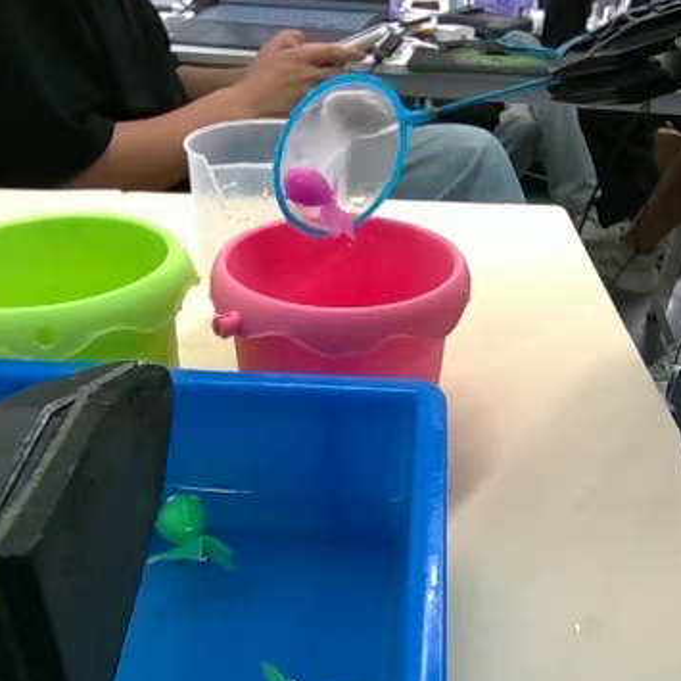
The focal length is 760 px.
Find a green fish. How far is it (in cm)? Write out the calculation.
Location: (183, 518)
Edges: (192, 559), (197, 500)
Size in the image = √((197 − 192)² + (559 − 500)²) = 59 px
Real size ≈ 2.2 cm
Depth = focal length × real size ÷ size in the image = 760 × 2.2 ÷ 59 = 28.3 cm
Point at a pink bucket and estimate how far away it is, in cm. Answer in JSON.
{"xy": [401, 275], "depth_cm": 36.2}
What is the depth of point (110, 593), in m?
0.075
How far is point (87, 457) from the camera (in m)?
0.068
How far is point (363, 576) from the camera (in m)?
0.280
